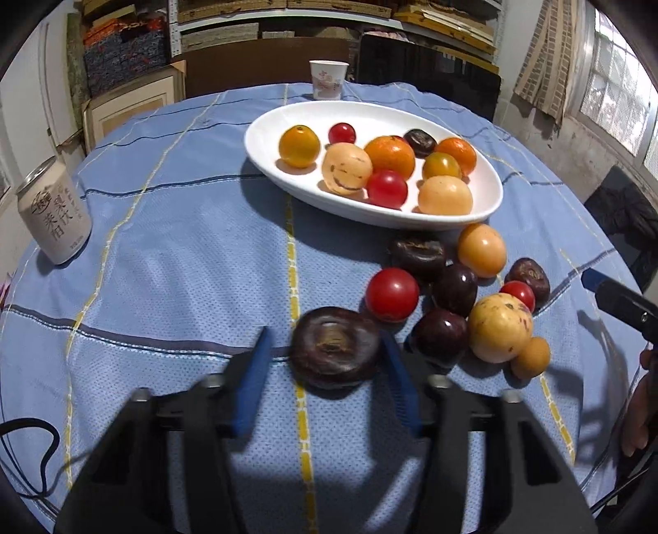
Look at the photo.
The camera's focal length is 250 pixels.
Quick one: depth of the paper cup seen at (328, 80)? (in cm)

36.8

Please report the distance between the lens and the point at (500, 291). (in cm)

13.3

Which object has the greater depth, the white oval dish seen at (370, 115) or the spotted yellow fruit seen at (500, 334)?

white oval dish

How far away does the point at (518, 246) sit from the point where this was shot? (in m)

0.190

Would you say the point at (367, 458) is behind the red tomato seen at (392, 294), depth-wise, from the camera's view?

no

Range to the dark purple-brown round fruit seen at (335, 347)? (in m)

0.104

